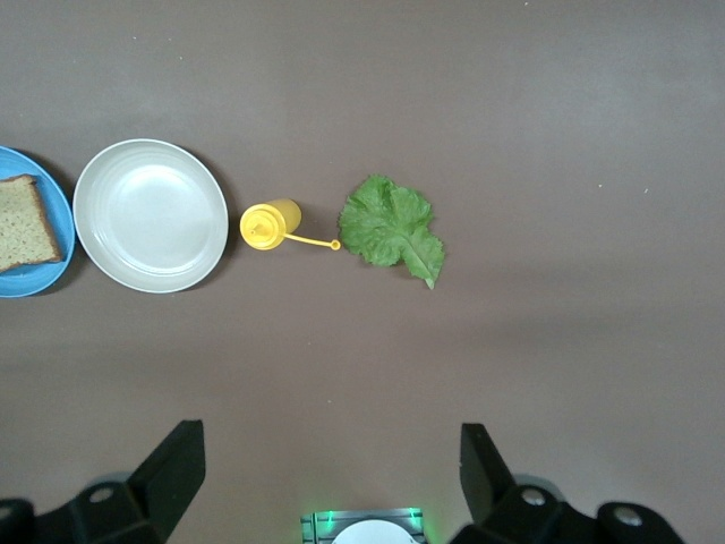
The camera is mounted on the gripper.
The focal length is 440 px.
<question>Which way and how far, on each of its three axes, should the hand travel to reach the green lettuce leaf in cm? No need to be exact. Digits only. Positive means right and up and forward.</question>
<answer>(+4, +8, +43)</answer>
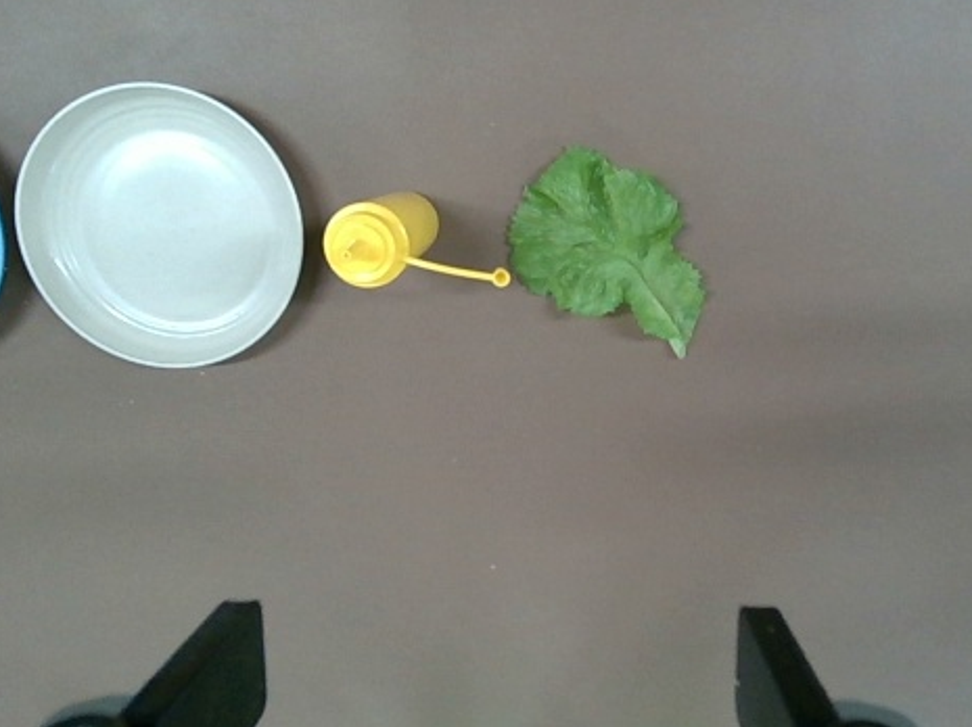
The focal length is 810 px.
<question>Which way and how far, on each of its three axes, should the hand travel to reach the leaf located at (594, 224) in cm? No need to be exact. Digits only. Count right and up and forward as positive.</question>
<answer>(+4, +9, +43)</answer>
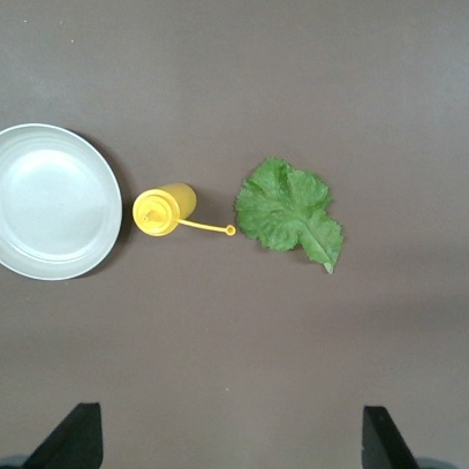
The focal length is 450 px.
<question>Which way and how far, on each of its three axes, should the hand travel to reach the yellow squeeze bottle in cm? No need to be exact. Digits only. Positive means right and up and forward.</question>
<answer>(-9, +7, +29)</answer>
